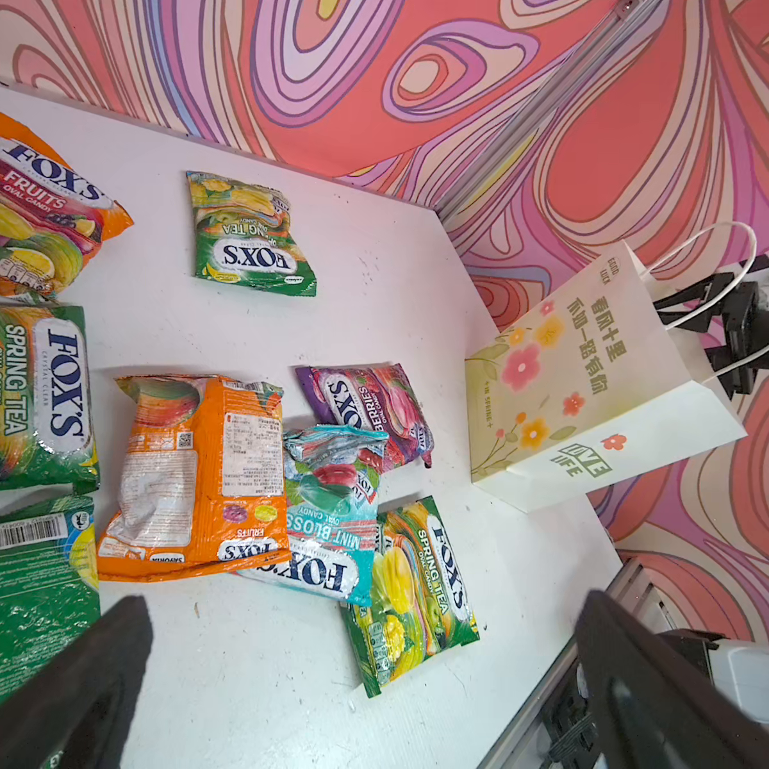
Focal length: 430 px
Input: Sorting the image centre and the green snack packet at (247,252) by x ascending, which comes first, the centre or the object?
Output: The object
Input: Claim one: the orange packet at (200,519) is longer than the paper bag at (589,402). Claim two: the orange packet at (200,519) is shorter than the paper bag at (589,402). Which one can be rejected, claim two or claim one?
Output: Claim one
Input: Is it a mistake to think the orange packet at (200,519) is smaller in real life than the paper bag at (589,402)?
Output: No
Input: Suppose you tipped the photo onto its side so its top edge faced right. Which of the orange packet at (200,519) or the green snack packet at (247,252) would sit nearer the right edge?
Output: The green snack packet
